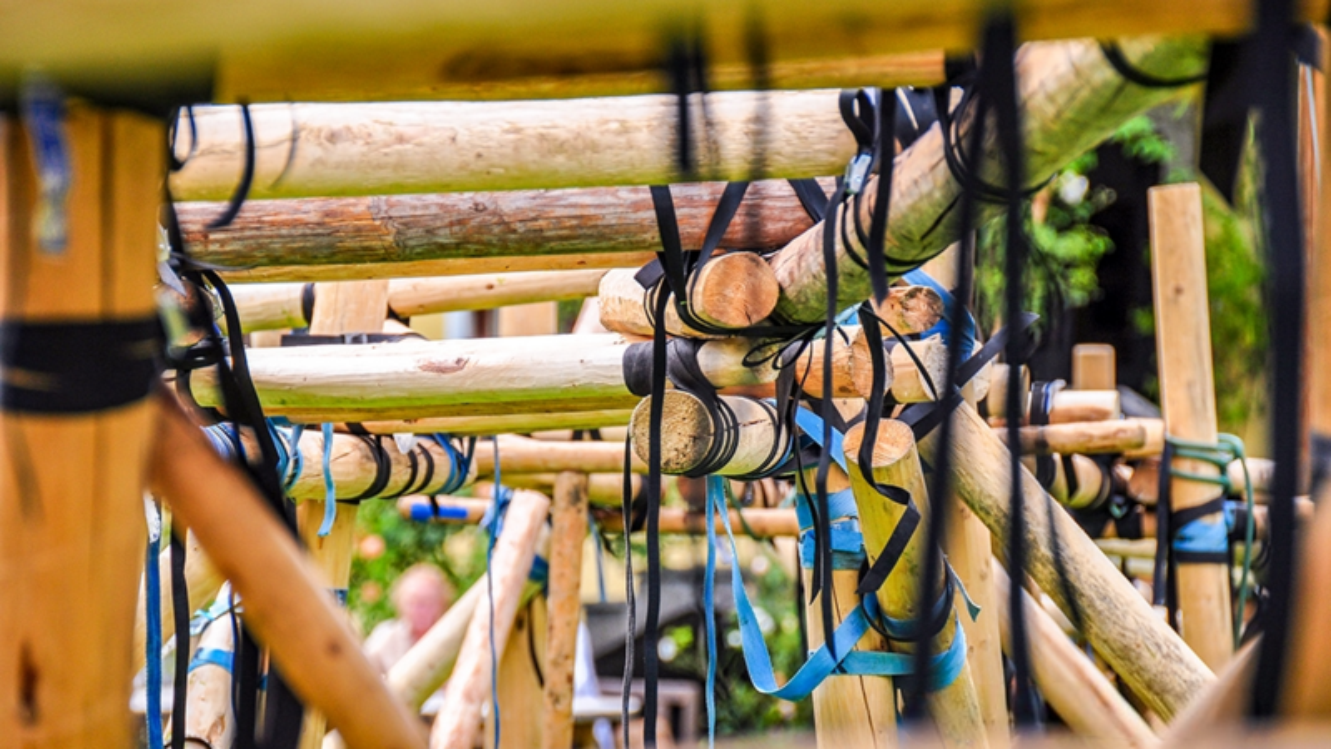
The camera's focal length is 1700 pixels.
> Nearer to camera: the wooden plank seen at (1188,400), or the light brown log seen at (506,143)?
light brown log
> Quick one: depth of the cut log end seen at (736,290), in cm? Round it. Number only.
206
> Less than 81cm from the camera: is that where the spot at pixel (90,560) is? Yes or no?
no
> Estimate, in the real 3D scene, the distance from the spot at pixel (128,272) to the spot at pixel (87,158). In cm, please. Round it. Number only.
10
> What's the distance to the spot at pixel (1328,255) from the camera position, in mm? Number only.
1418
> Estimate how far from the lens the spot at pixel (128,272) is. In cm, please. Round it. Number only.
147
